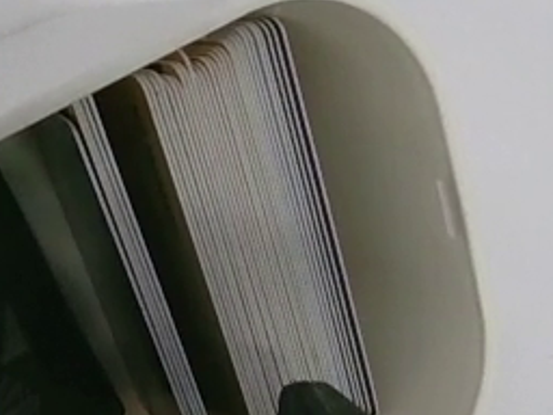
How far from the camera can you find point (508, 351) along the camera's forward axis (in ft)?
0.97

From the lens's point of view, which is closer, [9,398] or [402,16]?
[9,398]

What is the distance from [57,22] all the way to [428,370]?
4.10 inches

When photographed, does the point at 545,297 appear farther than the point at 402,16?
Yes

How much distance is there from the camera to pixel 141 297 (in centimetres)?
14.9

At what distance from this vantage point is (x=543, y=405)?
0.31m

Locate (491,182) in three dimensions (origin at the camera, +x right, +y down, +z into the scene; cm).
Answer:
(6.6, -0.7, 27.4)

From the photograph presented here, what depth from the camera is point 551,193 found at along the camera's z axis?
291 millimetres

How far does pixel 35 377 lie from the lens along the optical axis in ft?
0.59

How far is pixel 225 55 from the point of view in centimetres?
14.5

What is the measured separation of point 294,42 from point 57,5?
61 mm

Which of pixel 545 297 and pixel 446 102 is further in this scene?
pixel 545 297

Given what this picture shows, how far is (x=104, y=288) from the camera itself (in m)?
0.16

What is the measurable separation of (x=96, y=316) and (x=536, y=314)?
17.9cm

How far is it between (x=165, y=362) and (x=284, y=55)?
2.32 inches

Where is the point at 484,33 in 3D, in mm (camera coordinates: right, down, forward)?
(59, -50, 260)

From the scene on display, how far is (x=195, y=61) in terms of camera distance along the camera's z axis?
142 mm
